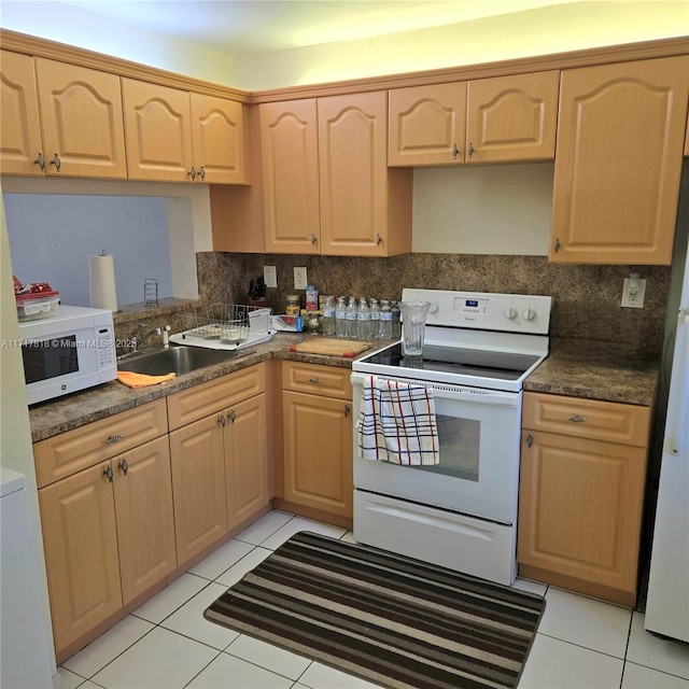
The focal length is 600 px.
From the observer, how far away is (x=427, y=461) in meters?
2.47

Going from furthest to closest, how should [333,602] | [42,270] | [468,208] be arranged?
[42,270], [468,208], [333,602]

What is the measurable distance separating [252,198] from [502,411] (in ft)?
5.71

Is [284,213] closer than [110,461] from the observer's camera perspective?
No

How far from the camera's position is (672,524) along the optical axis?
2053mm

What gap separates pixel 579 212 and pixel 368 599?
1.77 m

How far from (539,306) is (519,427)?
0.68 meters

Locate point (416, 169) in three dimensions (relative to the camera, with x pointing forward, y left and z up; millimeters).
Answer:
(3053, -362, 886)

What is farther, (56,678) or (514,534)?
(514,534)

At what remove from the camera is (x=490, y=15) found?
8.87 ft

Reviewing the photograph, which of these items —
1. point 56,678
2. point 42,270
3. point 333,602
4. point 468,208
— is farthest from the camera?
point 42,270

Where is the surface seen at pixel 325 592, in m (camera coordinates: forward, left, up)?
(2.47, 0.08, -1.02)

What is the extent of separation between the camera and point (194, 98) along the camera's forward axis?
9.16 ft

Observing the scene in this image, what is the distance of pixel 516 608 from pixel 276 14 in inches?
106

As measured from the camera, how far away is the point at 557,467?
7.69 feet

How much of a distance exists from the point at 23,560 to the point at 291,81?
8.91ft

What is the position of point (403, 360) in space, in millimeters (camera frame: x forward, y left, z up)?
(2691, -262, -70)

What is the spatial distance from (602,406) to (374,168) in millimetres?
1468

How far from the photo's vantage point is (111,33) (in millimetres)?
2697

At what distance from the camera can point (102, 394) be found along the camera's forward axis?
2234mm

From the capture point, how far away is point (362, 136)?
284 cm

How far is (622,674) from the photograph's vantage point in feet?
6.61
